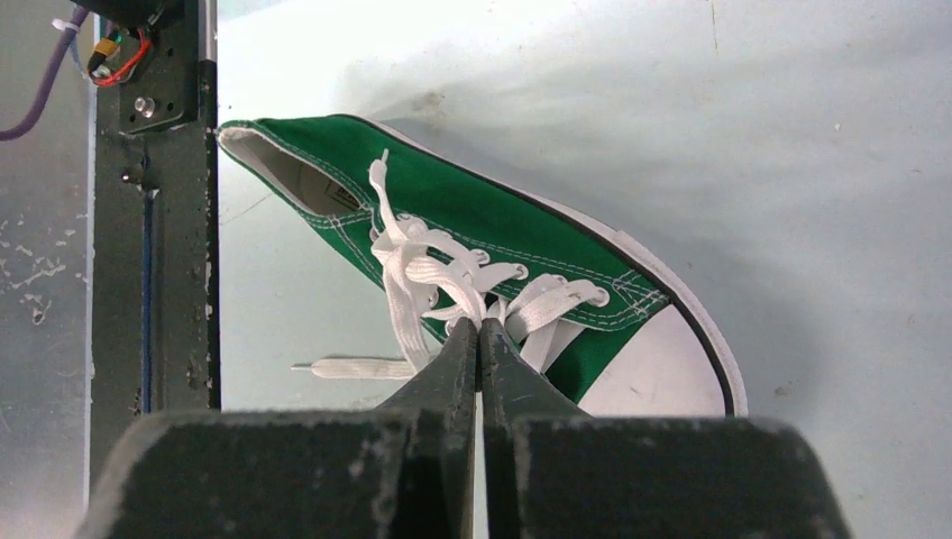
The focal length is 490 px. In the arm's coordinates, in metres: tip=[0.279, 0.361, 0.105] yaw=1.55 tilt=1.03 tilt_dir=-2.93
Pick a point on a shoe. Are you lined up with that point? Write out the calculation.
Shoe: pixel (474, 252)
Where the gripper would land if lowered vertically: (519, 326)
Offset right in the picture ~ -0.022 m
Offset up in the picture ~ 0.032 m
Picture right, in the arm's axes = (cos(yaw), sin(yaw)) = (cos(1.55), sin(1.55)) = (0.021, 1.000)
Picture up, in the arm's axes = (-sin(yaw), cos(yaw)) = (-1.000, 0.021)
Move = offset right * picture right + offset up * picture up = -0.022 * (0.021, 1.000) + 0.032 * (-1.000, 0.021) = (-0.032, -0.021) m
New position = tip + move = (0.279, 0.361) + (-0.032, -0.021) = (0.247, 0.340) m
Distance to move = sqrt((-0.032)**2 + (-0.021)**2) = 0.038 m
Lined up (within 0.02 m)? 0.038 >= 0.02, so no
